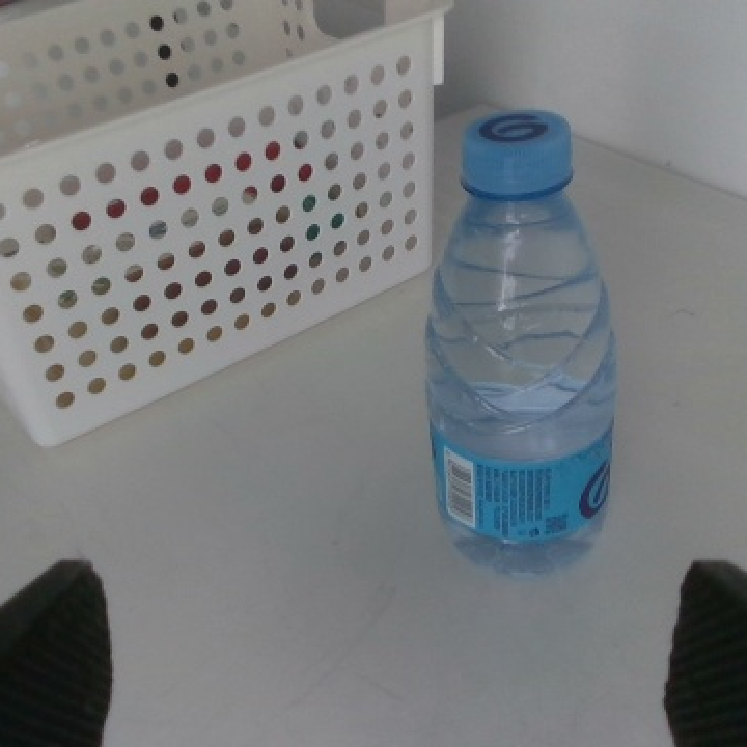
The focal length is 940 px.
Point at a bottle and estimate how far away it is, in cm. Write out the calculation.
Pixel: (521, 343)
Edges: (428, 345), (613, 339)
Apparent size = √((613 - 428)² + (345 - 339)²) = 185 px
Actual size ≈ 5.7 cm
Distance from the camera = focal length × actual size / apparent size = 940 × 5.7 / 185 = 29.0 cm
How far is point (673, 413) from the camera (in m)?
0.41
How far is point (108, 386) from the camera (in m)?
0.43
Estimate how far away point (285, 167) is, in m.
0.43
